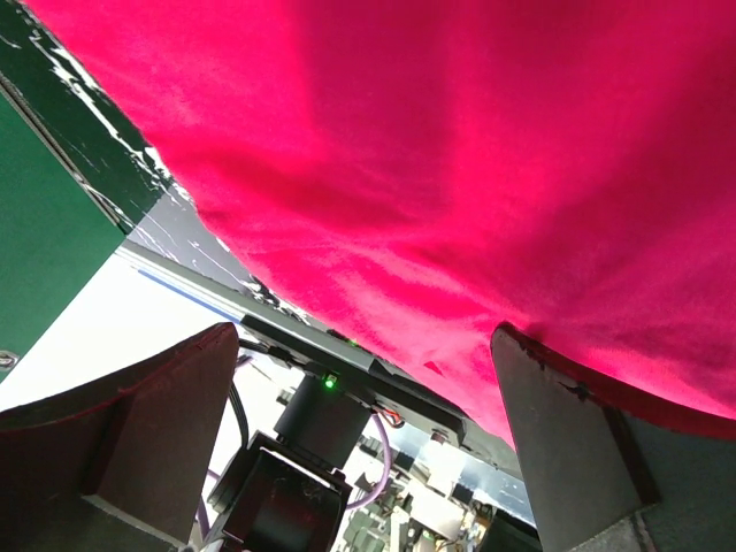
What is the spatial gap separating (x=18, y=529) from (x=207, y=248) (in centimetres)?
21.3

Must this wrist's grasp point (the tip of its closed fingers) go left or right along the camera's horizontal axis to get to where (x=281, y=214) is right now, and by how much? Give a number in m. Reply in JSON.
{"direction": "left", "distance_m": 0.024}

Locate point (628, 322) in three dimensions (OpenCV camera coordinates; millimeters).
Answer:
(62, 10, 107)

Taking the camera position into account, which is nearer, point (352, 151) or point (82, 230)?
point (352, 151)

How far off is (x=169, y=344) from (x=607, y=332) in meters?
0.582

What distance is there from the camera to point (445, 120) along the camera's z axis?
0.086m

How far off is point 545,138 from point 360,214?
5.4 cm

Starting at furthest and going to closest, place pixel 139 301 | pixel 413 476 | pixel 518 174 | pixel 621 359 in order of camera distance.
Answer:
pixel 413 476
pixel 139 301
pixel 621 359
pixel 518 174

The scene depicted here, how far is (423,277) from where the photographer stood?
13.1 cm

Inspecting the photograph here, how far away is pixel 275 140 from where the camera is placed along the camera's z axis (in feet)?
0.386

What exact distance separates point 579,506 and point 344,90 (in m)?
0.097

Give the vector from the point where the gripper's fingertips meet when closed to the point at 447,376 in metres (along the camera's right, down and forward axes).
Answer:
(0.034, 0.021, 0.036)

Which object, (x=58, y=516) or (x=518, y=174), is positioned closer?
(x=58, y=516)

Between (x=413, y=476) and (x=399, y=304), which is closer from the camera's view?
(x=399, y=304)

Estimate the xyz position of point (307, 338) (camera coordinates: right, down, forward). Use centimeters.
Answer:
(-4.5, 4.3, 32.8)

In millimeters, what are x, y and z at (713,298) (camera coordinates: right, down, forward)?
(69, 4, 90)

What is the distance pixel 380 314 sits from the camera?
0.160 m

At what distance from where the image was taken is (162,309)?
22.73 inches

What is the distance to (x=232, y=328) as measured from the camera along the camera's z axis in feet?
0.493

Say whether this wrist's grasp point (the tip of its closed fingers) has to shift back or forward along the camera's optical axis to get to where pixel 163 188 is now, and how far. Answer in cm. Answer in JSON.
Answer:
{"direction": "forward", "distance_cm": 5.9}

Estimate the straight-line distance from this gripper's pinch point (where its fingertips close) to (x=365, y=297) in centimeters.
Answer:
1.4

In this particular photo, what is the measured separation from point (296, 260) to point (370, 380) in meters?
0.195

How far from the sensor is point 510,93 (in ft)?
0.246

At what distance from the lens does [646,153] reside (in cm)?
7.3

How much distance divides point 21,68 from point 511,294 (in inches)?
7.87

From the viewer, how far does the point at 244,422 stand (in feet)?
1.067

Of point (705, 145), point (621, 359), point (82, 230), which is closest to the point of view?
point (705, 145)
